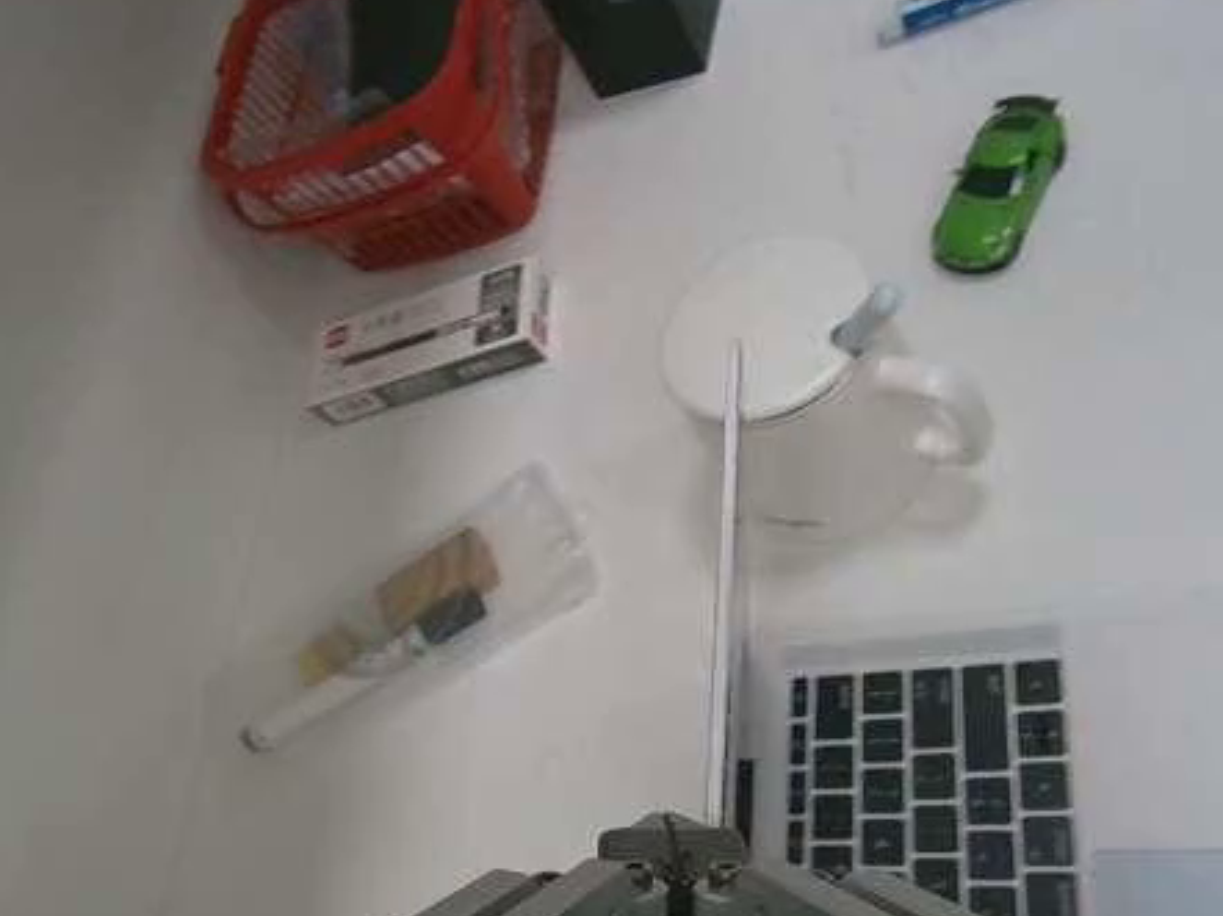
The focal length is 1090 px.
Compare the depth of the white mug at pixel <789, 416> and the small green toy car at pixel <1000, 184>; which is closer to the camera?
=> The white mug
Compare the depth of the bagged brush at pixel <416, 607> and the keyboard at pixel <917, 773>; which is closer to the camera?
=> The keyboard
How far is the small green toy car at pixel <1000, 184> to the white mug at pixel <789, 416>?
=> 17.8 centimeters
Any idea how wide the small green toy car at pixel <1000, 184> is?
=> 3.7 centimeters
